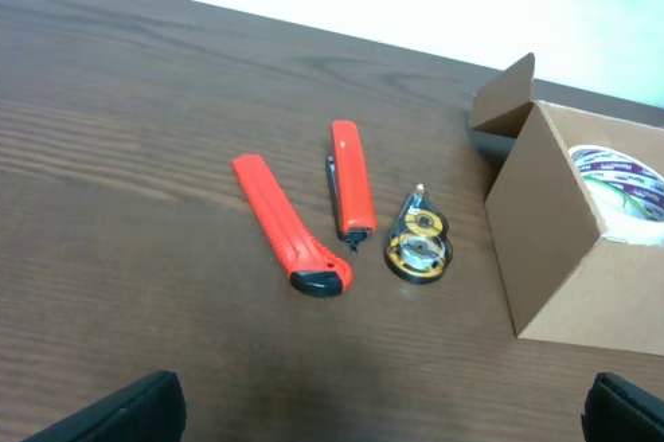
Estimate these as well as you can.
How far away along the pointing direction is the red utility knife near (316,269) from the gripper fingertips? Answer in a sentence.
Looking down the gripper's axis, the fingertips are behind the red utility knife near (316,269) by 16.2cm.

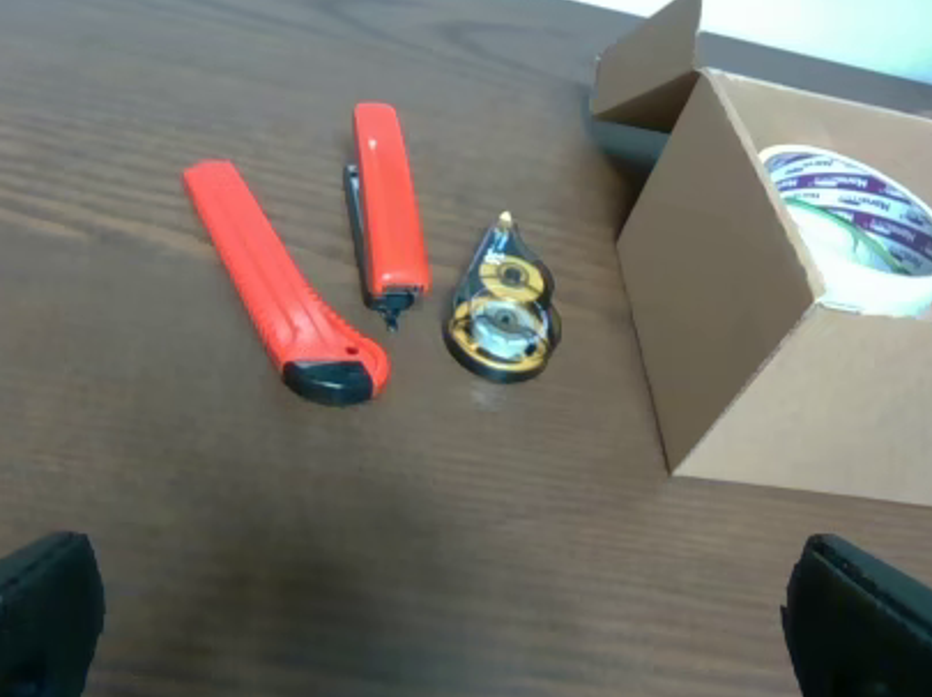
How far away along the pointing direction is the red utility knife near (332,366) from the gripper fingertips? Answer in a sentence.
Looking down the gripper's axis, the fingertips are behind the red utility knife near (332,366) by 15.8cm.

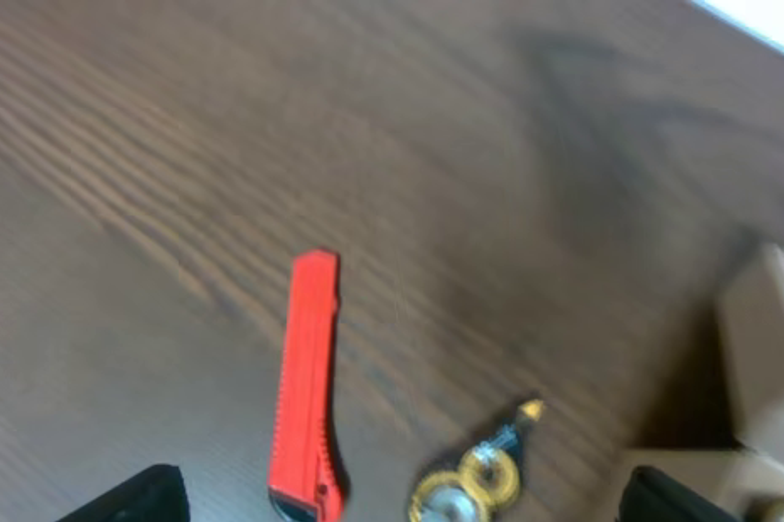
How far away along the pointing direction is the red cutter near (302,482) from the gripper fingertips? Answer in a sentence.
Looking down the gripper's axis, the fingertips are behind the red cutter near (302,482) by 13.3cm.

